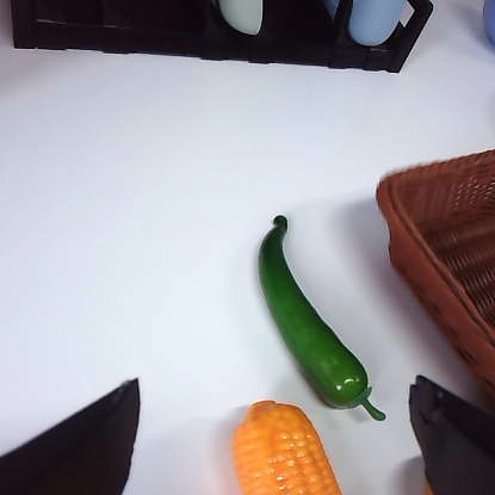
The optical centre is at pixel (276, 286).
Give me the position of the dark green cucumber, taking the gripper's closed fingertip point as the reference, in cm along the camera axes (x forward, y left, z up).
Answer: (21.7, -1.9, 0.1)
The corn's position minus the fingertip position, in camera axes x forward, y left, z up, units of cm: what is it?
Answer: (13.4, -1.1, -7.2)
